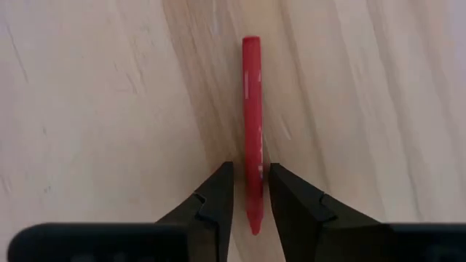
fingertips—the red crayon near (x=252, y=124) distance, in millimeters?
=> 26
